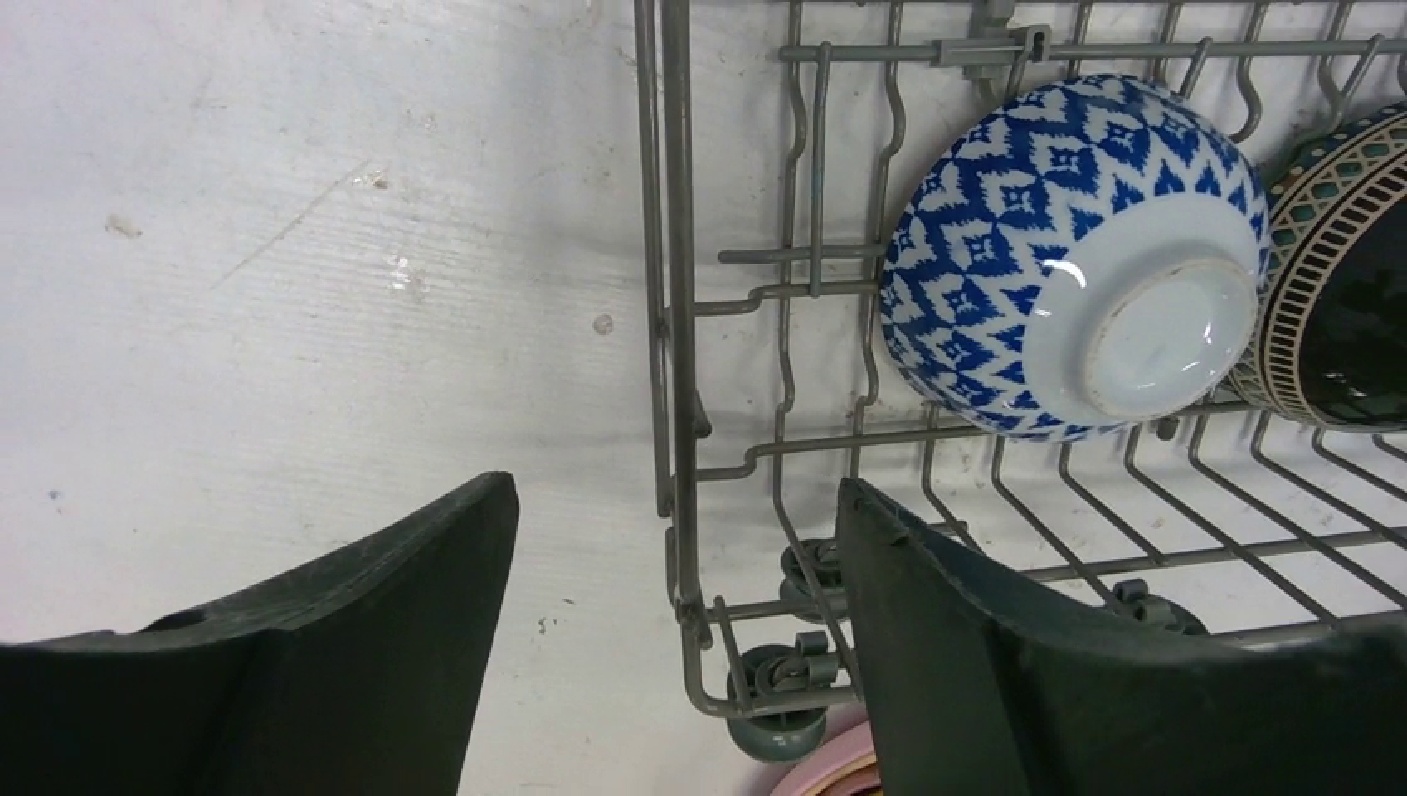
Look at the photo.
> Moving the patterned bowl near (1072, 274) toward the small rack wheel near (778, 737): is that a move to the left or to the right in this view?
A: right B: left
B
> The patterned bowl near (1072, 274) doesn't move. Which direction in the frame, up or down, does the small rack wheel have to travel to reach it?
A: down B: up
B
> Is the patterned bowl near (1072, 274) too wide to fit between the fingers when they open to 42 mm?
A: No B: Yes
B
